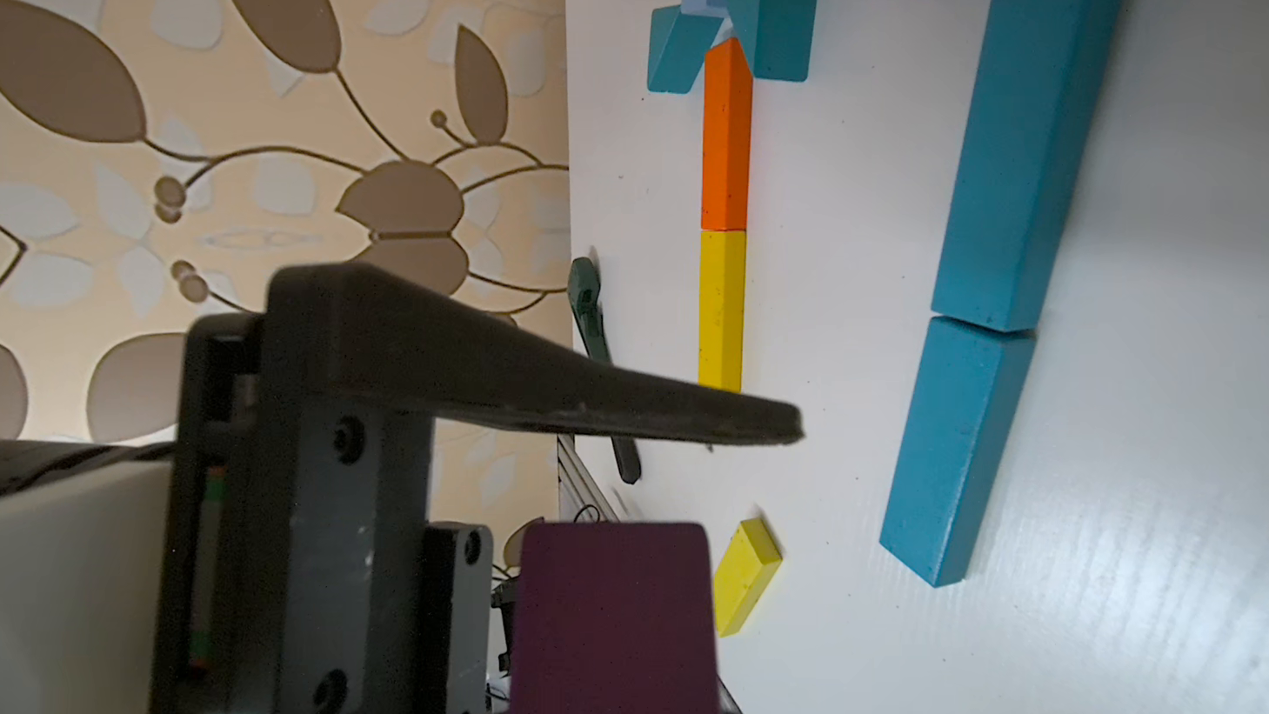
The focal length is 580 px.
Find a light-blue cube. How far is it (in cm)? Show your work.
Location: (972, 366)
Edges: (921, 576), (983, 329)
Size in the image = √((983 − 921)² + (576 − 329)²) = 255 px
Actual size ≈ 8.6 cm
Distance = focal length × actual size / size in the image = 580 × 8.6 / 255 = 19.6 cm
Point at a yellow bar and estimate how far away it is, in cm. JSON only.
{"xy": [724, 243], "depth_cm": 31.3}
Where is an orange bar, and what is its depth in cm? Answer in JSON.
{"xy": [724, 65], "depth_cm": 29.6}
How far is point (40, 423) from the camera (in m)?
0.605
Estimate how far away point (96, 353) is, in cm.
59.8
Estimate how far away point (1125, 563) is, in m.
0.165
